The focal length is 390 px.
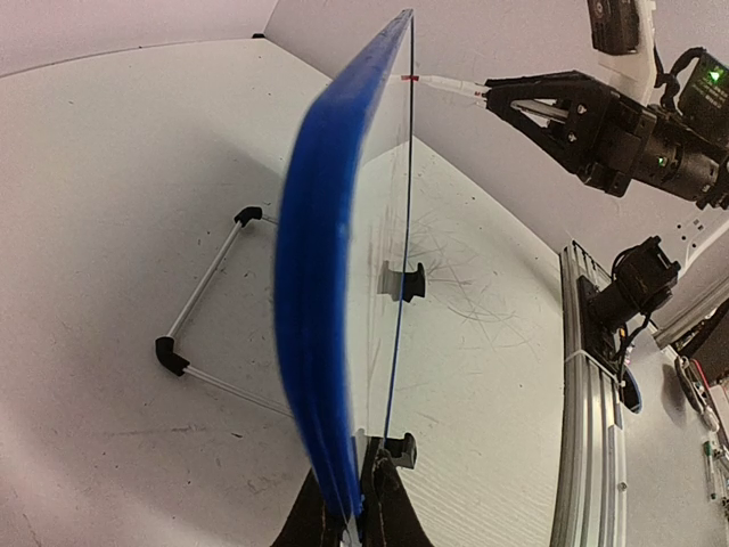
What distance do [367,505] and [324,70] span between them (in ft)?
2.474

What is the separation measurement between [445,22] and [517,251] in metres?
0.409

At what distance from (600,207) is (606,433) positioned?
1.356 ft

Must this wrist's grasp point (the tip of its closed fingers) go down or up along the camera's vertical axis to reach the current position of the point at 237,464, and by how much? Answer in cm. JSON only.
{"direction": "down", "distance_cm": 5.8}

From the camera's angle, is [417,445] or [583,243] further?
[583,243]

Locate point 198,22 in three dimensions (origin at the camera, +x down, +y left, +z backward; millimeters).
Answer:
(-416, 266, -534)

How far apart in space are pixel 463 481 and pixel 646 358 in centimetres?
57.8

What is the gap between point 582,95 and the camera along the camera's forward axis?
0.673ft

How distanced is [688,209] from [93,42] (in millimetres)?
989

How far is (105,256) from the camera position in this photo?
229 mm

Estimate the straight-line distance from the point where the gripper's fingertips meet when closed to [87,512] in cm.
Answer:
15.3

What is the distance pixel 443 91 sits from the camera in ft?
2.038

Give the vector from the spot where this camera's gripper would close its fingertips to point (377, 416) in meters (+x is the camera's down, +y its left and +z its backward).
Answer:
(0.052, -0.015, -0.161)

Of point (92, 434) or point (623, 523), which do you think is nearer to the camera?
point (92, 434)

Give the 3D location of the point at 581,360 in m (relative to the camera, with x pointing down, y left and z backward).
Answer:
(0.117, -0.283, -0.418)

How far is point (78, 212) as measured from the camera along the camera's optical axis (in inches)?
9.35

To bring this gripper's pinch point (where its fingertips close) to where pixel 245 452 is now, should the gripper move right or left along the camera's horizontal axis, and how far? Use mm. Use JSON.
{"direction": "left", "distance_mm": 62}

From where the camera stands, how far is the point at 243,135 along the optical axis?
1.329 ft

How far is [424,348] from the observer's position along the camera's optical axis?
0.323m

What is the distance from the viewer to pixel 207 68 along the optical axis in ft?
1.564

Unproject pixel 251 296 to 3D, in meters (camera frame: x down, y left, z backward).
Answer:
(0.022, 0.075, -0.272)

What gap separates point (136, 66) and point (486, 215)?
548mm

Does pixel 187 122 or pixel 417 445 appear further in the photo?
pixel 187 122

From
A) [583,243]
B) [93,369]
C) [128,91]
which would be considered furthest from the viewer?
[583,243]

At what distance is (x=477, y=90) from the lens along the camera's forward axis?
235mm

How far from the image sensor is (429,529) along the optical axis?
8.33 inches

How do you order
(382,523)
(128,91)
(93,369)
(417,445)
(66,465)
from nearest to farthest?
(382,523) → (66,465) → (93,369) → (417,445) → (128,91)
